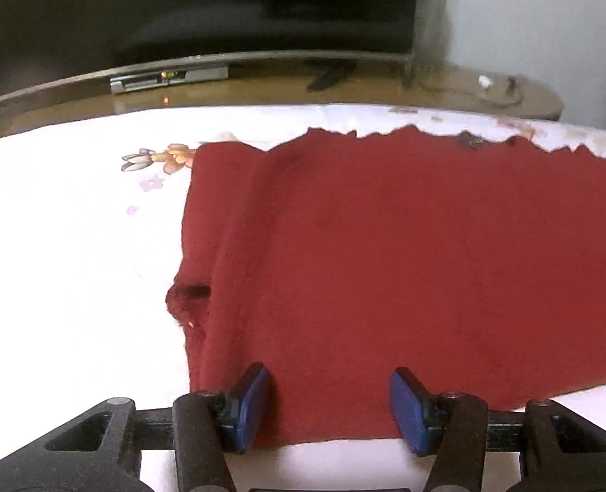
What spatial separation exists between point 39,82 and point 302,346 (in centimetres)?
95.7

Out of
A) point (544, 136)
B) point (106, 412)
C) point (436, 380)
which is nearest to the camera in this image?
point (106, 412)

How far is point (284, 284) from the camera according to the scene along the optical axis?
0.188 m

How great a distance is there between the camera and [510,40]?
1.028 meters

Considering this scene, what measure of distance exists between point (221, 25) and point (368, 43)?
311mm

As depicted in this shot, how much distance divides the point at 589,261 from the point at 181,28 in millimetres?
831

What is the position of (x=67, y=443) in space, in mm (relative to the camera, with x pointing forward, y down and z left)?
(74, 43, 54)

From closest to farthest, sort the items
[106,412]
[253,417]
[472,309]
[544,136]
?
[106,412] → [253,417] → [472,309] → [544,136]

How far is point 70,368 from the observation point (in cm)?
15.6

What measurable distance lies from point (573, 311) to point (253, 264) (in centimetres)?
16.6

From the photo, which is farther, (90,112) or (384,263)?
(90,112)

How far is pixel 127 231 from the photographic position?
23.7 cm

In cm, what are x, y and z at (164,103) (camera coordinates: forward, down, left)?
(75.7, -28.2, 27.5)

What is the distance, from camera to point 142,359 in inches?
6.40

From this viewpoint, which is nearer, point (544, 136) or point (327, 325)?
point (327, 325)

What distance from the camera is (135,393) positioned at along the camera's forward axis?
14.9 cm

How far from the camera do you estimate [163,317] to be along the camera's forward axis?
0.601ft

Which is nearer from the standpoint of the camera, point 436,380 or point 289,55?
point 436,380

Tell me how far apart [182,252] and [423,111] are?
351mm

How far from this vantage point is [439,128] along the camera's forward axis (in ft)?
1.330

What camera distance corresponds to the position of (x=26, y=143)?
36.6cm

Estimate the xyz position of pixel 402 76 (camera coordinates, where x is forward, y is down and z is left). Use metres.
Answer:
(0.901, -0.399, -0.225)

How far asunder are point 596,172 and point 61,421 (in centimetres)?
44.5
